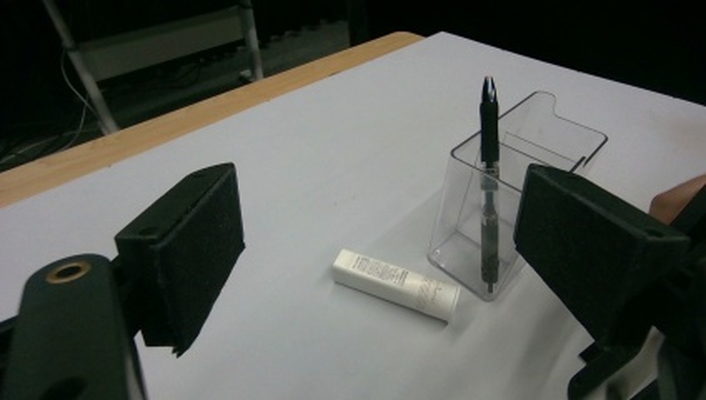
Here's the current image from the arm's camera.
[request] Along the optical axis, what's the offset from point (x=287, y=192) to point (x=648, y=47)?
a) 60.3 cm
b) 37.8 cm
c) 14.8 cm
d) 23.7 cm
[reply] b
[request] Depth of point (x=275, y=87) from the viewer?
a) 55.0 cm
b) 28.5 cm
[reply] a
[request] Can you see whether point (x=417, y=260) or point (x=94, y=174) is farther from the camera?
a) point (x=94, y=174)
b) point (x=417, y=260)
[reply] a
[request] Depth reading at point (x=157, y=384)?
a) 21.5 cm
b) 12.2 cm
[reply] a
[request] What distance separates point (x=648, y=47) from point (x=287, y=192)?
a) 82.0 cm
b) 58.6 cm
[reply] a
